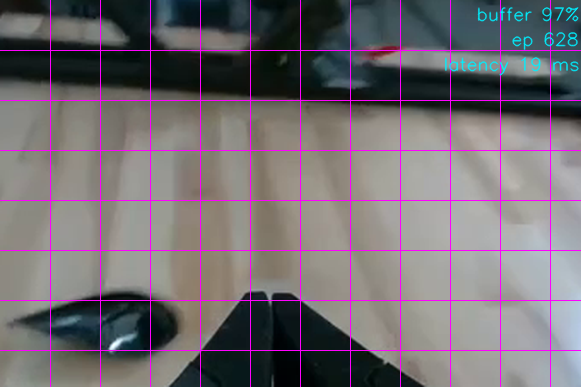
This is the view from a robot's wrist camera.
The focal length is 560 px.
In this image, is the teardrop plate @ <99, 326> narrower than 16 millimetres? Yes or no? No
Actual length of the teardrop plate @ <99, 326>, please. 92 millimetres
